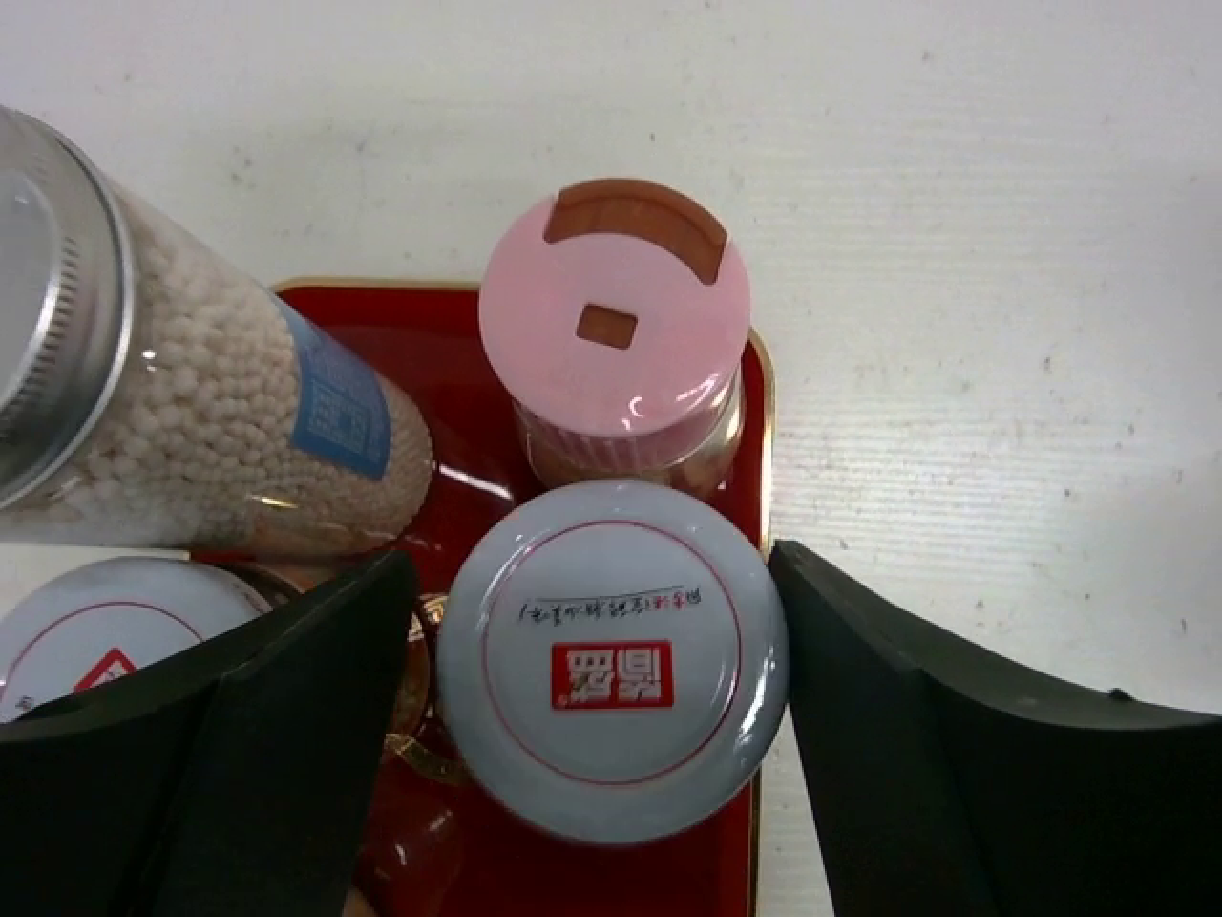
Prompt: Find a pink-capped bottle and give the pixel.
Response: column 611, row 316

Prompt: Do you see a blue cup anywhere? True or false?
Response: false

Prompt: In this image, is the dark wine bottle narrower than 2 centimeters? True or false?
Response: no dark wine bottle in this image

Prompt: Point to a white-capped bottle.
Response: column 611, row 660

